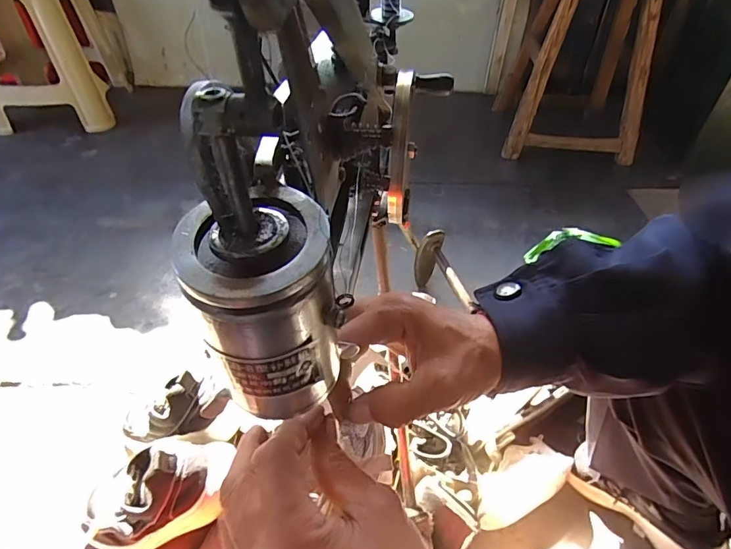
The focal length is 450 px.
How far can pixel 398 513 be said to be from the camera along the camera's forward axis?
23.3 cm

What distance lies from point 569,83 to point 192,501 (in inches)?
60.15

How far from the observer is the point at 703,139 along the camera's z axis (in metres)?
1.099

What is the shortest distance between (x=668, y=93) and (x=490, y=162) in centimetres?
46.9

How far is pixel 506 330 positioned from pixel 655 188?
1151mm

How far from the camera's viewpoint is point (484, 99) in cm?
158.3

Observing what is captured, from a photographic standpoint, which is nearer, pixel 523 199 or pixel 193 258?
pixel 193 258

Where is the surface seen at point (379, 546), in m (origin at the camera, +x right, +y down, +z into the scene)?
(0.008, 0.127, 0.218)

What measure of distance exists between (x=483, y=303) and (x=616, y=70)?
116.4 centimetres

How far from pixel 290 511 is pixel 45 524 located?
0.639 m

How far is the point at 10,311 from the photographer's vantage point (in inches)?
34.56

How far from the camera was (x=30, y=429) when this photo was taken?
0.752 metres

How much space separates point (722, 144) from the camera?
1.104 metres

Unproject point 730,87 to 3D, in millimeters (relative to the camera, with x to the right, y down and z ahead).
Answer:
(852, -437, 983)

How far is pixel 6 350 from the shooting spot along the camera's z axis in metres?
0.832

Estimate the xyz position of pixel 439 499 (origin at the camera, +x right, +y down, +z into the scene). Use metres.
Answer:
(0.102, 0.298, 0.612)

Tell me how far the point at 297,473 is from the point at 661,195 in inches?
50.51

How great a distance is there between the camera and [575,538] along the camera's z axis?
63.3 centimetres

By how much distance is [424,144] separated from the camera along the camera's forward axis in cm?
130.7

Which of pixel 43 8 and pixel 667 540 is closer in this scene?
pixel 667 540

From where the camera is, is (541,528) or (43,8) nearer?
(541,528)

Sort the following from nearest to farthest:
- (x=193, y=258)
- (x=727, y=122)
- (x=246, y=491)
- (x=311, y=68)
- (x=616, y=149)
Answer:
(x=193, y=258)
(x=311, y=68)
(x=246, y=491)
(x=727, y=122)
(x=616, y=149)

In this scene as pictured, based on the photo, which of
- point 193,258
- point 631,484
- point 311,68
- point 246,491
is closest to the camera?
point 193,258
